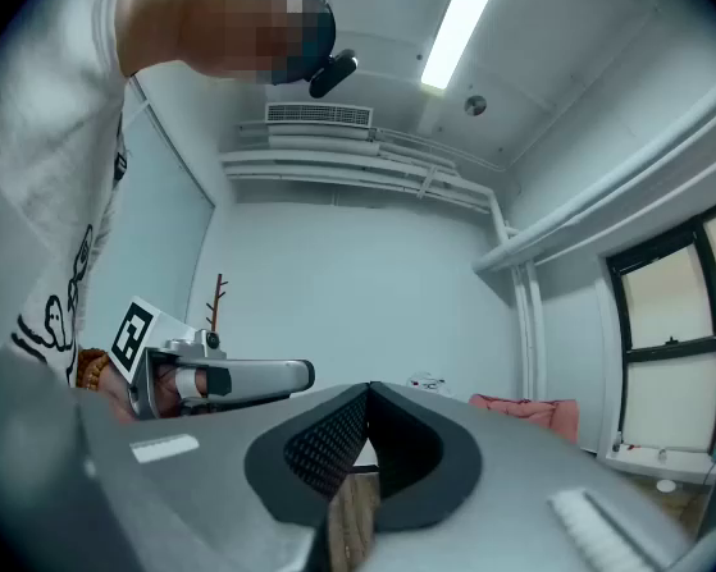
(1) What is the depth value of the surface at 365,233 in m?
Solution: Around 1.93m
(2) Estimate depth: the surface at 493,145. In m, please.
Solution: Around 1.63m
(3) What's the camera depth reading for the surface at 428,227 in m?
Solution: Around 2.05m
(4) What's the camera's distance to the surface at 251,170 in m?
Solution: Around 1.55m
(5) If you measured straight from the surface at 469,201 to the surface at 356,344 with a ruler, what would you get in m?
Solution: Around 1.94m
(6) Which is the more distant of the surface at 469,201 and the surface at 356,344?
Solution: The surface at 469,201
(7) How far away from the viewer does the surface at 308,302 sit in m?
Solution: Around 1.67m
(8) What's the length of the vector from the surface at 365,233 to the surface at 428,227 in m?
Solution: Around 0.74m
